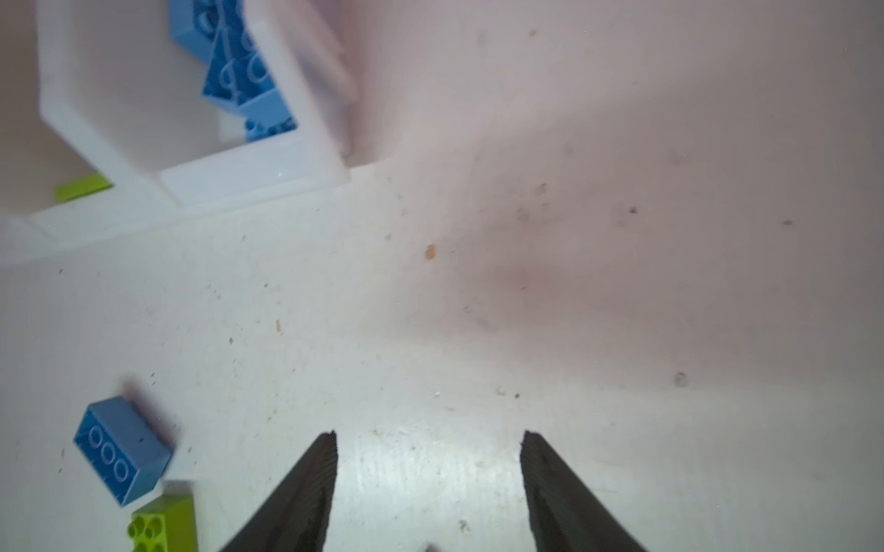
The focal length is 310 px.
If the gripper visits the blue brick near (124, 451) and then comes home, is the outward part of the trip rightward as seen from the wrist camera?
Options: no | yes
=> no
Would shoving the blue brick near (124, 451) leftward bring it closer to the middle of the picture?
Options: yes | no
=> no
